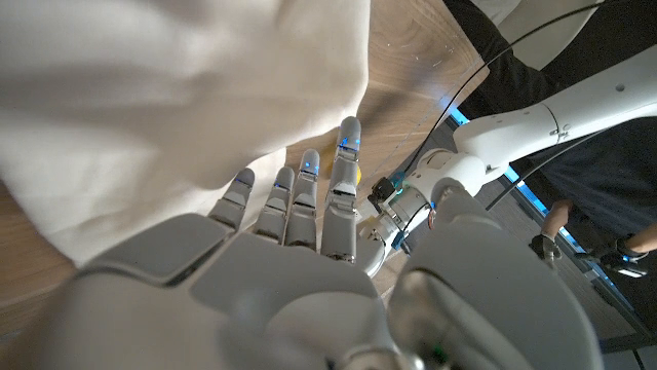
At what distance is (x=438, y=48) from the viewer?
0.362 m

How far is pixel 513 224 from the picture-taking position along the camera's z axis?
1532 mm

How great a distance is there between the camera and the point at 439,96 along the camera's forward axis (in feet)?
1.762

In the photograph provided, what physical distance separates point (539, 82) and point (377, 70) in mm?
733

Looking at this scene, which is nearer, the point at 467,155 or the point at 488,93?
the point at 467,155

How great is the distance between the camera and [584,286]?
142.8cm

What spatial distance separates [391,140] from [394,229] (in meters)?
0.293

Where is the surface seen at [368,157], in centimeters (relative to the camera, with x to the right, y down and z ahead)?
(8.6, -7.9, 55.5)

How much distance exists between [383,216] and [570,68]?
91.9 centimetres

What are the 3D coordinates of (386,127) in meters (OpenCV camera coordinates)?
(0.114, -0.128, 0.485)

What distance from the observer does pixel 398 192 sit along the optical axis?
352mm

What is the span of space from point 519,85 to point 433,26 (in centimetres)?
61.9

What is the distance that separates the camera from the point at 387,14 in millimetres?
240

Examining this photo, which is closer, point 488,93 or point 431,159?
point 431,159

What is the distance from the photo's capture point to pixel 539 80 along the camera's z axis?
713 mm

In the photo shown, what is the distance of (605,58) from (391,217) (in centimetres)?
93.2

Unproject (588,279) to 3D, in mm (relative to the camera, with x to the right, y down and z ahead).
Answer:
(1584, 491, 1412)

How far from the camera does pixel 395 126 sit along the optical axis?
0.513 metres

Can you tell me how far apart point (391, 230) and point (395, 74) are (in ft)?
0.704

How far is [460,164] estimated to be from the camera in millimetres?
341
